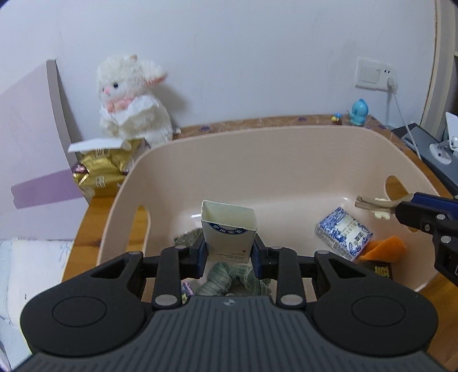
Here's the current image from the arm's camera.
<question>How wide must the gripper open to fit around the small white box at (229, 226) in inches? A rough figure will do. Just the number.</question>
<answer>1</answer>
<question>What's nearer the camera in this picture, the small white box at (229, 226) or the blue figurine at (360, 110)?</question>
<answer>small white box</answer>
